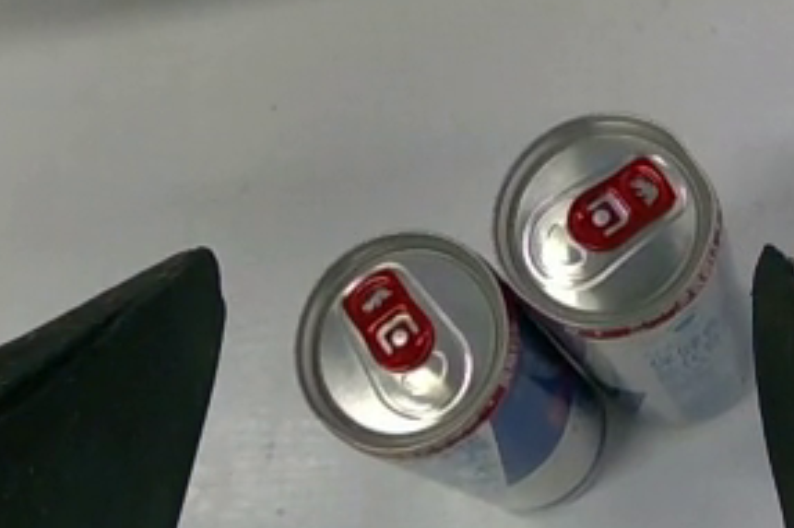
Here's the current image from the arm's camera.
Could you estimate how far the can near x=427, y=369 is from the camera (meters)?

Close to 0.244 m.

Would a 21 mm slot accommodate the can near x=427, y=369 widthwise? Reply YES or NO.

NO

